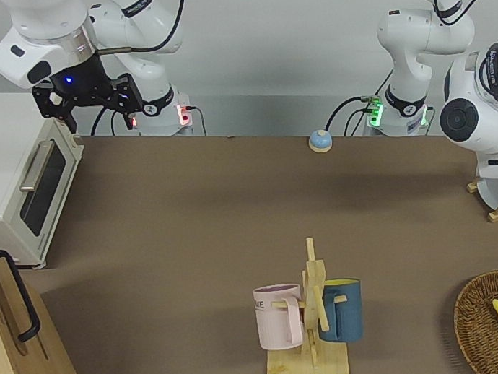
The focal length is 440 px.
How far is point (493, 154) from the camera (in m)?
0.84
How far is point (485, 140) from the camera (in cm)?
76.6
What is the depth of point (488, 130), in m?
0.75
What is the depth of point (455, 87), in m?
0.78
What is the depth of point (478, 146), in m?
0.78
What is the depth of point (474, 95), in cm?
75.5
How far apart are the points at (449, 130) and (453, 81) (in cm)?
9.2
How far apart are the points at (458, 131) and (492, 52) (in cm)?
14.4
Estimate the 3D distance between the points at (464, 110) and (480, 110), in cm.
2.5
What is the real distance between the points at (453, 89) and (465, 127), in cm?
7.9
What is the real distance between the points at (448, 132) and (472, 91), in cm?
7.8
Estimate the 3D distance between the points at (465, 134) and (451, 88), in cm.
9.7
